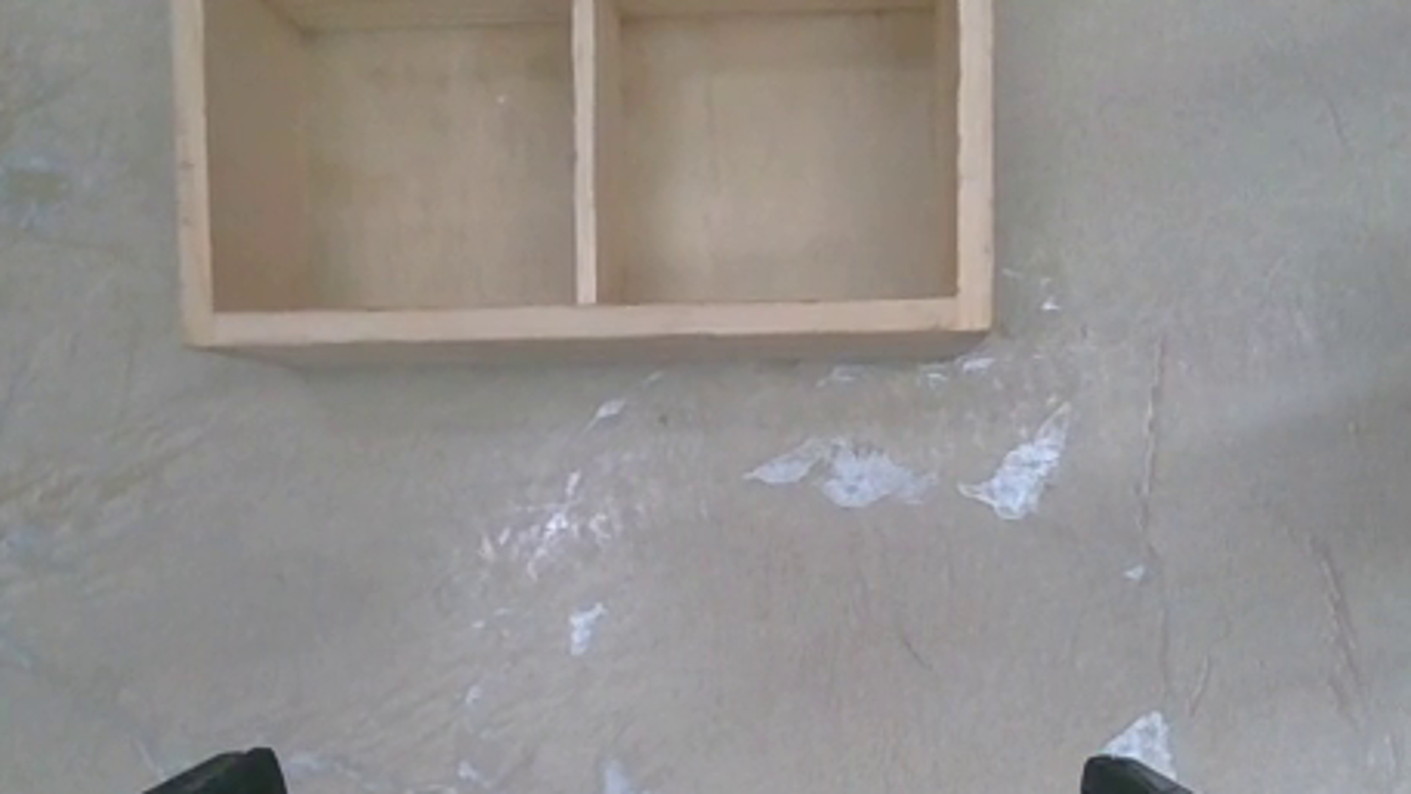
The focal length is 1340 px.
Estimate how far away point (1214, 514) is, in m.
0.307
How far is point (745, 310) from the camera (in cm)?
25.8
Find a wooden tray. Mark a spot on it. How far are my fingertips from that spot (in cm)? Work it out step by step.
Where the fingertips would meet: at (676, 777), depth ≈ 14.8 cm
Wooden tray: at (585, 41), depth ≈ 26.7 cm
Ahead = object depth - fingertip depth = 26.7 - 14.8 = 11.9 cm
Right of the fingertips ≈ -2.4 cm
Down from the fingertips ≈ -12.8 cm
Total distance = √(ahead² + right² + down²) = √(11.9² + (-2.4)² + (-12.8)²) = 17.6 cm
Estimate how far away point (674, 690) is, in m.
0.318
